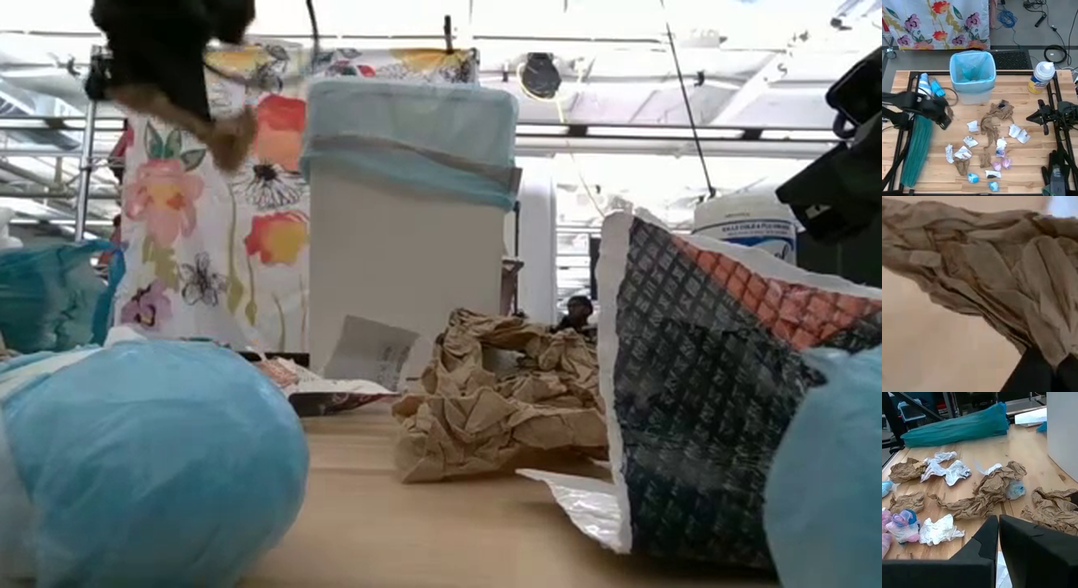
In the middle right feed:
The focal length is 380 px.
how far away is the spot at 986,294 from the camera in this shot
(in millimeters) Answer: Around 111 mm.
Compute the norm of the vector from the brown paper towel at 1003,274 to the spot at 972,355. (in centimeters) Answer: Around 18.8 cm.
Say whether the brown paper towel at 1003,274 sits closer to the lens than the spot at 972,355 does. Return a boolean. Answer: True
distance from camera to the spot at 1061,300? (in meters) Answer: Around 0.108 m.
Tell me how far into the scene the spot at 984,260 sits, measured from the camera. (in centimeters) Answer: Around 11.1 cm.
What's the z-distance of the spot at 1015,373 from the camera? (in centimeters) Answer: Around 8.6 cm.
